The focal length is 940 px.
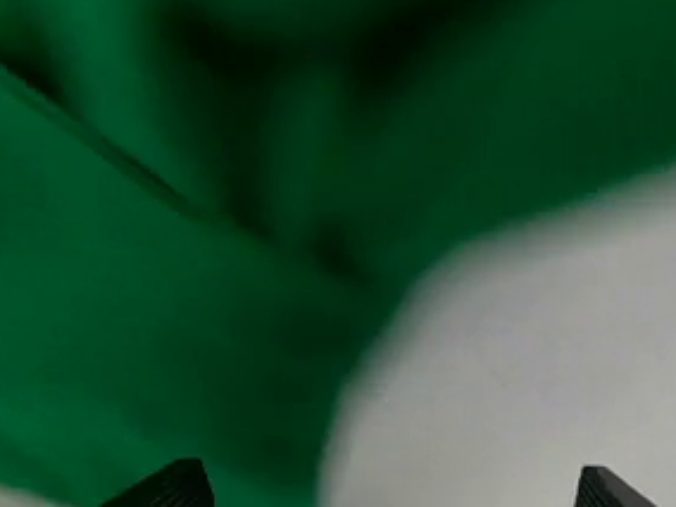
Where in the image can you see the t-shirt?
(115, 246)

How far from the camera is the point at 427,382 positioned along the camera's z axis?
0.340 metres

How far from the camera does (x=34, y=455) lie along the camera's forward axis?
0.862 ft

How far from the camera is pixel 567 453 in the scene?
0.362 meters

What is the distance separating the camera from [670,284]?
40.4 cm

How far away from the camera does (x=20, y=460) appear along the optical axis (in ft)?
0.864

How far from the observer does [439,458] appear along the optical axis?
13.25 inches
